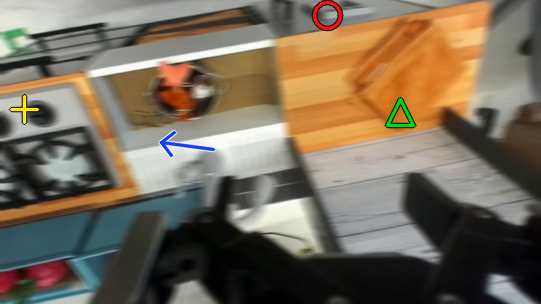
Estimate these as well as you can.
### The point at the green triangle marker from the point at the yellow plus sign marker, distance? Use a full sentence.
A straight line from the point at the green triangle marker to the point at the yellow plus sign marker would be 0.673 meters long.

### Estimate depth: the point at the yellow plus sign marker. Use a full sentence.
The range from the camera to the point at the yellow plus sign marker is 0.511 meters.

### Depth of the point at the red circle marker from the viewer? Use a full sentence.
The distance from the camera to the point at the red circle marker is 0.597 meters.

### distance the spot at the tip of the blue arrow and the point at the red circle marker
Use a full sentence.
Going straight from the spot at the tip of the blue arrow to the point at the red circle marker covers 0.405 meters.

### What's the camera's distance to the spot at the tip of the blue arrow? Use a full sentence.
Seen from the camera, the spot at the tip of the blue arrow lies at a depth of 0.609 meters.

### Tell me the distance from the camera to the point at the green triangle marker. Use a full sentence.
Along the camera's viewing axis, the point at the green triangle marker is 0.621 meters out.

